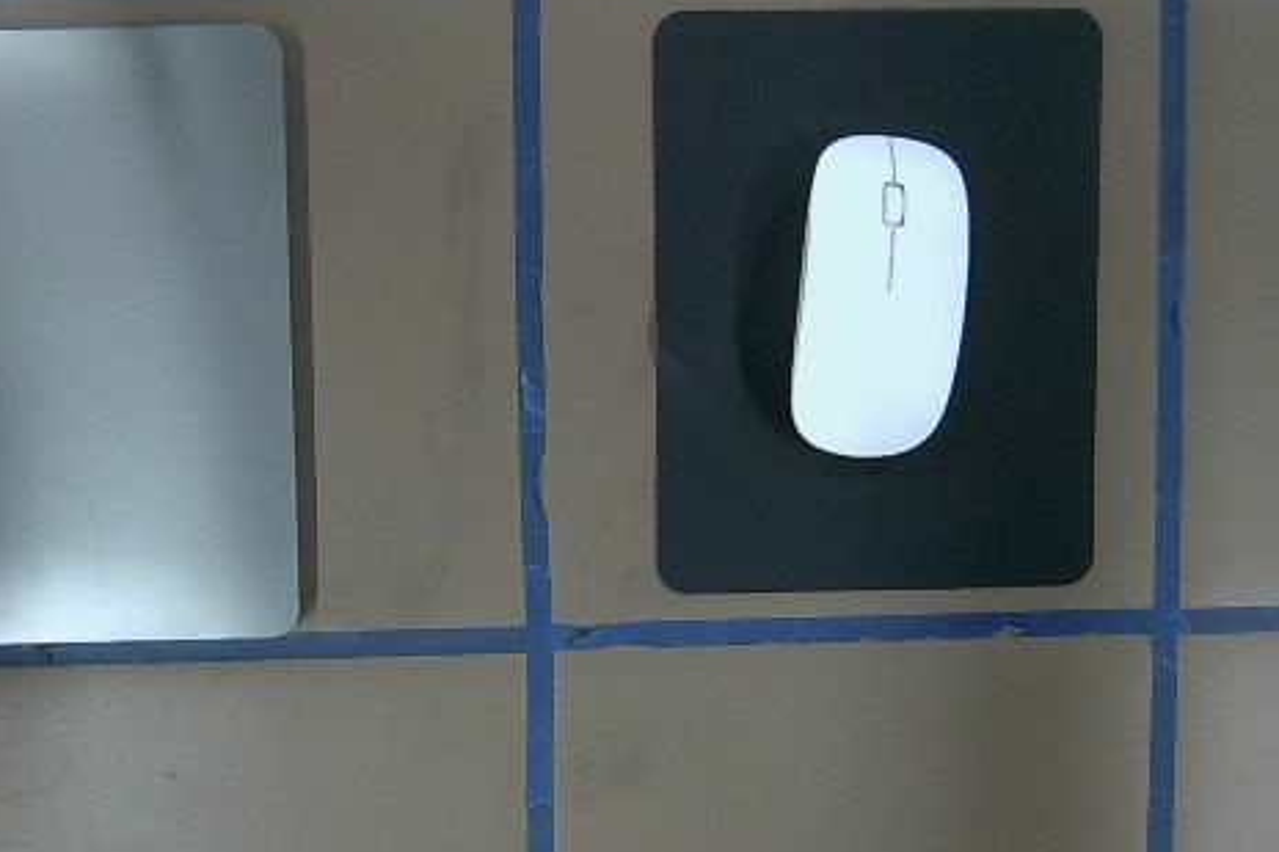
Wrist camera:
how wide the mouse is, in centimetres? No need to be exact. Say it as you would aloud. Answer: six centimetres
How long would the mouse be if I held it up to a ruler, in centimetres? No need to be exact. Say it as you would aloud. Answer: eleven centimetres
